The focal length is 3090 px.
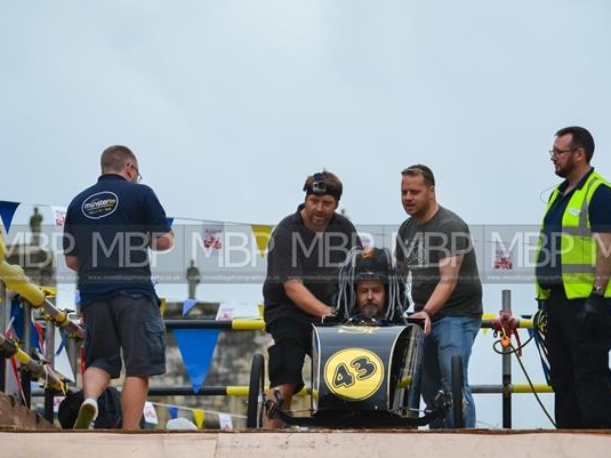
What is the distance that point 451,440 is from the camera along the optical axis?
1558cm

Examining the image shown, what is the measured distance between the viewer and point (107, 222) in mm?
19654

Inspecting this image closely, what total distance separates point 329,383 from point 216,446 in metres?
3.24

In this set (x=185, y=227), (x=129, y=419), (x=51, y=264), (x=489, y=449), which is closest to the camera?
(x=489, y=449)

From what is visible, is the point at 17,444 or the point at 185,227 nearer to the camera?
the point at 17,444

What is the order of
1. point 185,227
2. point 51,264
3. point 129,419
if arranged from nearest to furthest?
point 129,419 < point 185,227 < point 51,264

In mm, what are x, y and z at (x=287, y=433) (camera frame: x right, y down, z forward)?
(-93, 1043, 15775)

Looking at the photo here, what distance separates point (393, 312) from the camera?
67.2 ft

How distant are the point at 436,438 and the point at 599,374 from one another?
3.81 metres

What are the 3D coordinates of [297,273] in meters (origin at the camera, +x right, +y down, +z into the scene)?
(-0.05, 0.30, 20.95)

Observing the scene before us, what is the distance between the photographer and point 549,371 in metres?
20.0

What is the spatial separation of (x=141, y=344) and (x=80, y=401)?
2.25 ft

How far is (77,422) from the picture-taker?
1849 centimetres

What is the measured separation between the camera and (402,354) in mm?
19599

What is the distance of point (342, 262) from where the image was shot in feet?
68.9

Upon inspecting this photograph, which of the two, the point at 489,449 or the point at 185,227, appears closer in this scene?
the point at 489,449

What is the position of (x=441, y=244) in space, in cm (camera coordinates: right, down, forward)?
(94, 11, 2129)

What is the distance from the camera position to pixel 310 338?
828 inches

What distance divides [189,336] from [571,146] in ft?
19.6

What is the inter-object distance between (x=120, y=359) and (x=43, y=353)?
3.53 m

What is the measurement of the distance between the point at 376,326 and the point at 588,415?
1578mm

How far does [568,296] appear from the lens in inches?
772

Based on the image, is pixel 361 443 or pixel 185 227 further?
pixel 185 227
